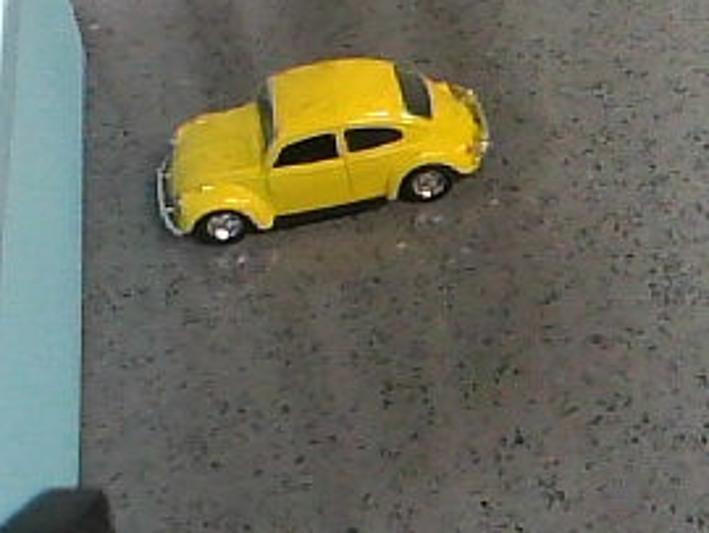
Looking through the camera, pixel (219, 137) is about 0.434 metres away.
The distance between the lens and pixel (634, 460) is 0.354 metres.
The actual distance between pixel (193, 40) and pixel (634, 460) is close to 0.258 metres.
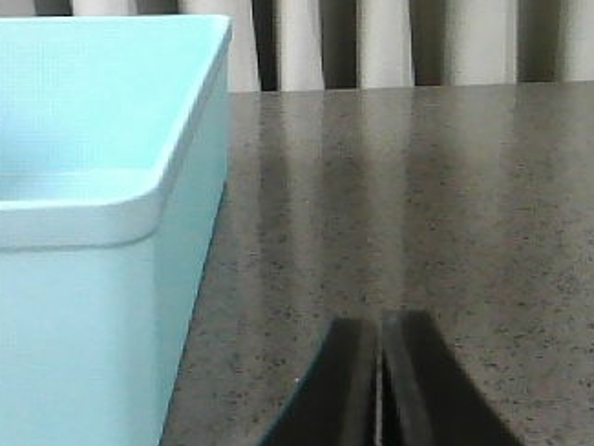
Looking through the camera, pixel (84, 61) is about 0.570 metres away.
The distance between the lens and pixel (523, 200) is 0.525 metres.
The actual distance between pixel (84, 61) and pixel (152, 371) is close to 0.310 metres.
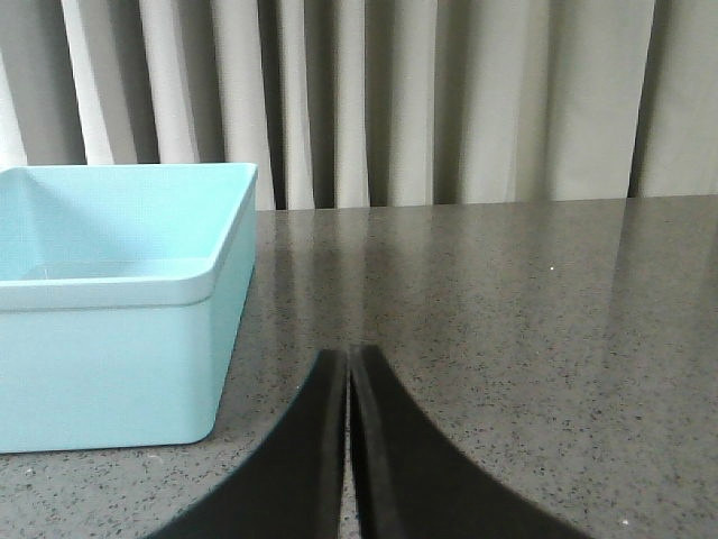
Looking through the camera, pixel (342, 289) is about 0.511 metres away.
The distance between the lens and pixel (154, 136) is 0.780 metres.
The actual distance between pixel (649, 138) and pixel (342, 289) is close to 0.538 metres.
